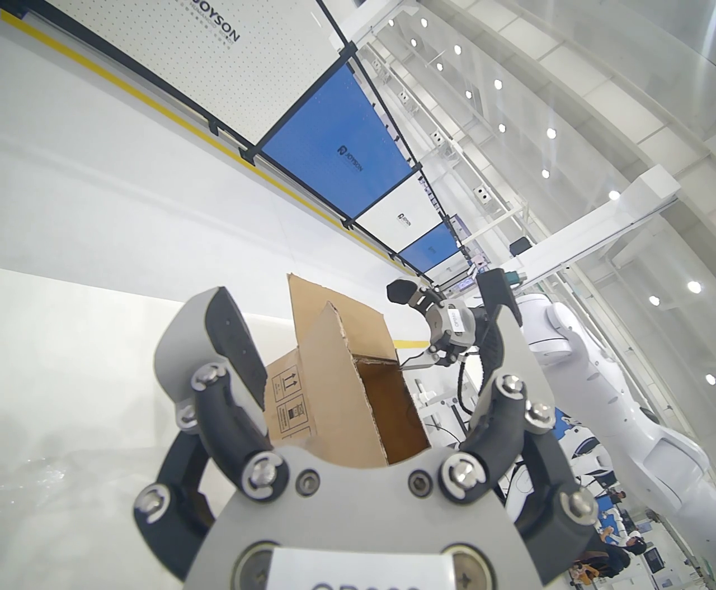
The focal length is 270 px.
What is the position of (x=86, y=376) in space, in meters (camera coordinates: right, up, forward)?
(-0.311, -0.091, 0.278)

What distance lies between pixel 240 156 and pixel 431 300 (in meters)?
2.280

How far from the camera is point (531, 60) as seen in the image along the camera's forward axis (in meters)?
5.904

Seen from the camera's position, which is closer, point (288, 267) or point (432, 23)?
point (288, 267)

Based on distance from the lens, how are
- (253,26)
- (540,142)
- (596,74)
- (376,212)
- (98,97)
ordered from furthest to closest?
(540,142) → (596,74) → (376,212) → (253,26) → (98,97)

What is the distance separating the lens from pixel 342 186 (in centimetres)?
276.8

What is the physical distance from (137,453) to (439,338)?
1.249 ft

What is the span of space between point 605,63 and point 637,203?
3.176 metres

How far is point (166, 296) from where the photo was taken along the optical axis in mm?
1015

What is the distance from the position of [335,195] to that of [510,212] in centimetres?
605.4

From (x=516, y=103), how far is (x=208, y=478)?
941.4 centimetres

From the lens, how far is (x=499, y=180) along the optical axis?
7.513 m

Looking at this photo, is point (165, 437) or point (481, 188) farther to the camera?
point (481, 188)

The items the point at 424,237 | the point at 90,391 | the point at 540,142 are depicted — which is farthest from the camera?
the point at 540,142

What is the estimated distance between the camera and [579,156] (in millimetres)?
6300

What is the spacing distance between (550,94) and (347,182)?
22.806 ft

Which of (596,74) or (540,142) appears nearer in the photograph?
(596,74)

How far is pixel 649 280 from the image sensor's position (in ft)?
21.139

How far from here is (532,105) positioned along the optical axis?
6.581 m

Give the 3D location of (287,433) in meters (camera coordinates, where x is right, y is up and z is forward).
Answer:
(-0.090, -0.160, 0.303)

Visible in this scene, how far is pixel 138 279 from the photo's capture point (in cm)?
95.6

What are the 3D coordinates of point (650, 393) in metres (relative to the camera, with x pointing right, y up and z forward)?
(6.874, -2.368, 5.871)

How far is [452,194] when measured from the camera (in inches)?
287.82
